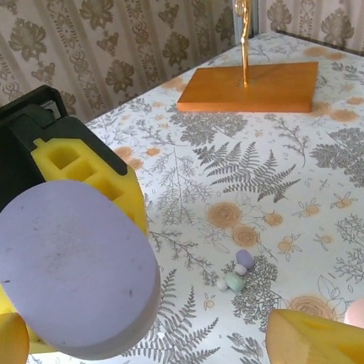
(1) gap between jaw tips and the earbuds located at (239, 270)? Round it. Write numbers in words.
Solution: Eleven inches
